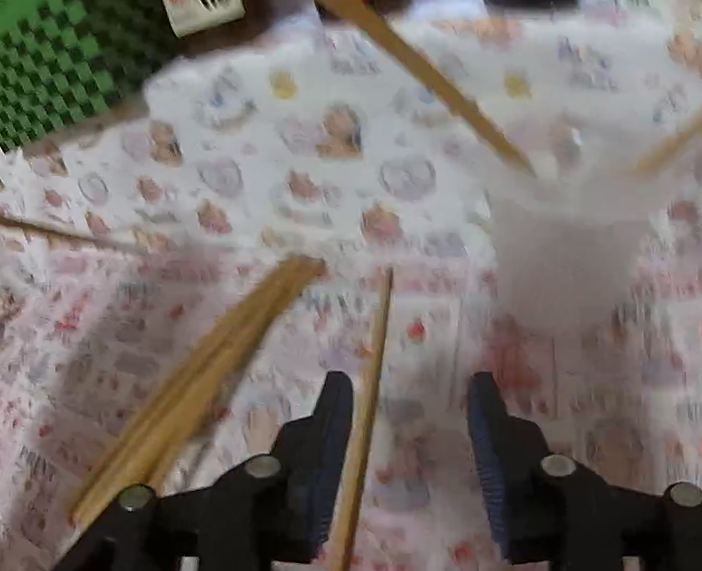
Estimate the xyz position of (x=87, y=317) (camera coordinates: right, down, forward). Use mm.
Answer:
(-229, 29, 327)

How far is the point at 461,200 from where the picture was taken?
273 mm

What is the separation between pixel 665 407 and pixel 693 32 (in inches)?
8.11

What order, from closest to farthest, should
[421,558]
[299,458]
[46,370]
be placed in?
[299,458], [421,558], [46,370]

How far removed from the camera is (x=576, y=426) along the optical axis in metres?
0.180

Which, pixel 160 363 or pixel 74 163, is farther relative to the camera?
pixel 74 163

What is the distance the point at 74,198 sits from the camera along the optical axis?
0.338m

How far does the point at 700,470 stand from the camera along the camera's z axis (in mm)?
141

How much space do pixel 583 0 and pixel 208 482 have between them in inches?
13.46

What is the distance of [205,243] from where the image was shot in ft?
1.150

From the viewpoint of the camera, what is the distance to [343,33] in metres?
0.212

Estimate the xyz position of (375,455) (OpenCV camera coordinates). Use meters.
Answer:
(0.010, 0.081, 0.198)

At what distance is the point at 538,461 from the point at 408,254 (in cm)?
22.2

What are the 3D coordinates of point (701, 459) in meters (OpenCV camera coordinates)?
(0.160, 0.085, 0.144)

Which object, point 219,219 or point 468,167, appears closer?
point 468,167

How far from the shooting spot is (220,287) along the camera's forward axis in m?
0.313

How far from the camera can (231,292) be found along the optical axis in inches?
12.09

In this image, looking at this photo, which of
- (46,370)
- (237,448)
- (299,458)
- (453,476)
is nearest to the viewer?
(299,458)

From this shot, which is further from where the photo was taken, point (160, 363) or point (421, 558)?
point (160, 363)

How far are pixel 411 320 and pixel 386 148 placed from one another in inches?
4.14

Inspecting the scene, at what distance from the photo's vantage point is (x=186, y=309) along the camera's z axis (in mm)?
305

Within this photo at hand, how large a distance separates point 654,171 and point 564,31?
0.093 metres

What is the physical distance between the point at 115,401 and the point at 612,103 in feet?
1.168
